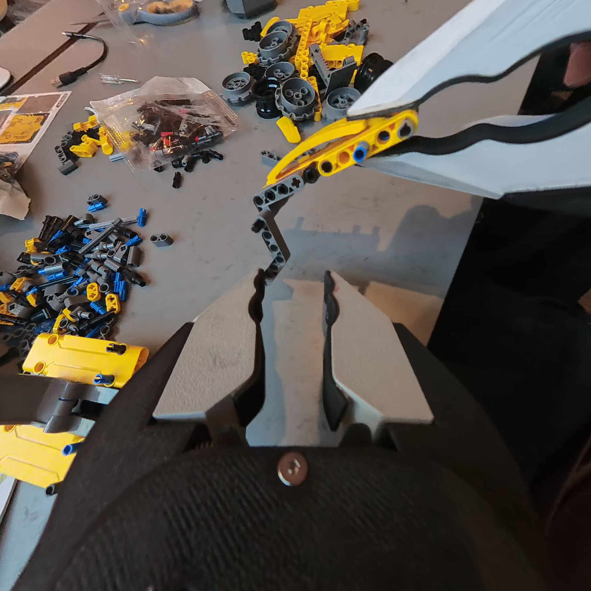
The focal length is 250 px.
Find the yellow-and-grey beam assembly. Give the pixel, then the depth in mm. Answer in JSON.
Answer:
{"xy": [339, 153], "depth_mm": 101}

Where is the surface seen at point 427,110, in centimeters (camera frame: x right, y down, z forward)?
(11.8, -16.5, 22.1)

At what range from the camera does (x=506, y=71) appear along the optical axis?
7.7cm

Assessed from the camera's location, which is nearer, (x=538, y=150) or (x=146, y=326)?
(x=538, y=150)

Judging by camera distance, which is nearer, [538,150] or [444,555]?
[444,555]

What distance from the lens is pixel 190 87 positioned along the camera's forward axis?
0.267 m

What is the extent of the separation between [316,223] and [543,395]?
0.767ft

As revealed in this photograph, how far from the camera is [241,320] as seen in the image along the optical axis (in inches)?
3.70

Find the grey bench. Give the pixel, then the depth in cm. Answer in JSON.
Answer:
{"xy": [204, 204], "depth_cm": 21.7}

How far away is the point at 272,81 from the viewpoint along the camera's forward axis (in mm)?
241

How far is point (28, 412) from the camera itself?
130mm

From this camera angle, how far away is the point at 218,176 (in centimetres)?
22.8

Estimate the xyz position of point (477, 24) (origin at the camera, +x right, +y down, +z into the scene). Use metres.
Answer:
(0.054, -0.080, 0.073)

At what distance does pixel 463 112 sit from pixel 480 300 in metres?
0.168

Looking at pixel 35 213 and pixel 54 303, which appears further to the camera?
pixel 35 213

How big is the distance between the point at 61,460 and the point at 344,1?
489mm

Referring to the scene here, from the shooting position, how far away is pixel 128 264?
19.8 centimetres

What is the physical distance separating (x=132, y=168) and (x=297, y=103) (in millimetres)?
173

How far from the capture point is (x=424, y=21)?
0.269m
